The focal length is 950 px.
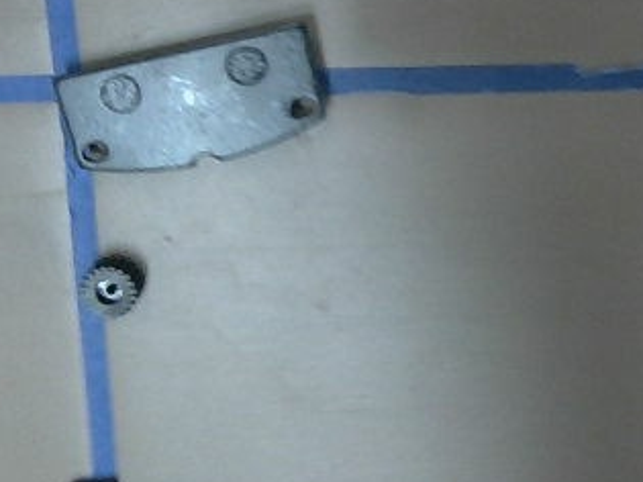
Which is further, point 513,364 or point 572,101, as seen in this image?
point 513,364

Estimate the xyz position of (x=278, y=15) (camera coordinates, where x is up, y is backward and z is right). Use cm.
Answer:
(7.6, -31.6, -1.5)

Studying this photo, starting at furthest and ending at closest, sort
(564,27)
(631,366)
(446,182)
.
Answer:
(631,366) > (446,182) > (564,27)

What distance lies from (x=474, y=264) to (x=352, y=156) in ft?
0.197

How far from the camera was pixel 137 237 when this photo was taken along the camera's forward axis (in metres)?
0.351

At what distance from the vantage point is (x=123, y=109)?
323 millimetres

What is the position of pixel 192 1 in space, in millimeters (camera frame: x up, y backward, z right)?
(81, -316, -44)

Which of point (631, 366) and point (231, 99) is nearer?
point (231, 99)

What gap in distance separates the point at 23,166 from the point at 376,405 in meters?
0.159

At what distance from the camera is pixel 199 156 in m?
0.329

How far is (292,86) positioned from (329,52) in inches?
0.72

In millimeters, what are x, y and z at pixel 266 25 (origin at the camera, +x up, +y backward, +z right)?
(73, -317, -19)

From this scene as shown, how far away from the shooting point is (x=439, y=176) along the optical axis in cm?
33.3

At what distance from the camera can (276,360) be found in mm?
366

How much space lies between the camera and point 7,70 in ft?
1.084

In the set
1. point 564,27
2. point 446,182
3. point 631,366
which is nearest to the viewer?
point 564,27

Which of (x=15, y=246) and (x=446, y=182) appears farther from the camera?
(x=15, y=246)

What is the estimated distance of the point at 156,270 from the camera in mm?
355

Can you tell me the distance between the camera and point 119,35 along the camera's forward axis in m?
0.323

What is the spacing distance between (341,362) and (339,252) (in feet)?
0.147

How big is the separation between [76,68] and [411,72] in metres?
0.117

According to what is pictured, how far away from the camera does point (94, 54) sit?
32.6cm

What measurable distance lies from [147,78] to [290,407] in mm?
139
